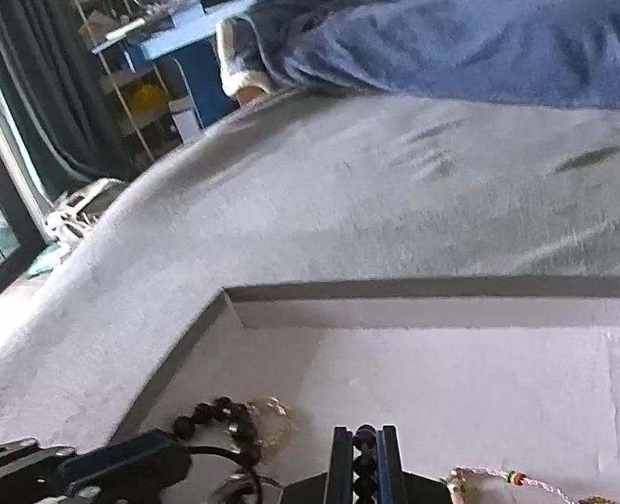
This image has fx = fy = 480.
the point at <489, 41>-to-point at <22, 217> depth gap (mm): 1182
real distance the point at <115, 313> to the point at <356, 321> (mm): 260
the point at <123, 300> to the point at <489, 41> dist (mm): 695
